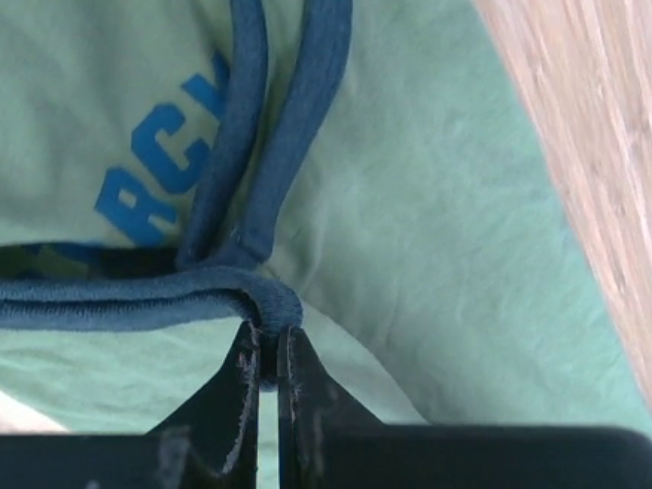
the surface at (x=29, y=406) ↔ the surface at (x=493, y=262) distance:
20.9 centimetres
viewer distance to the surface at (x=49, y=125):
16.5 centimetres
the surface at (x=12, y=225) camera distance:
16.8 centimetres
the surface at (x=493, y=262) depth estimate:
27.9 centimetres
the surface at (x=29, y=406) camera distance:
21.4 centimetres
lens-to-surface at (x=608, y=69) distance:
25.1 centimetres
the surface at (x=270, y=36) depth:
18.3 centimetres
